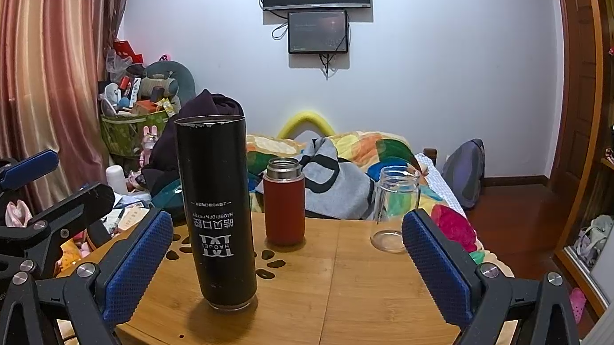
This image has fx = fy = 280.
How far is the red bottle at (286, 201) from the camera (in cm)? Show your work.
Actual size ≈ 5.8 cm
Endpoints: (264, 201), (304, 201)
Size in pixels = 304 - 264 = 40 px
Depth = focal length * actual size / size in pixels = 280 * 5.8 / 40 = 40.6 cm
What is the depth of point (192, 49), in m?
1.99
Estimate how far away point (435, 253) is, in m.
0.08
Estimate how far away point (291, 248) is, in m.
0.39
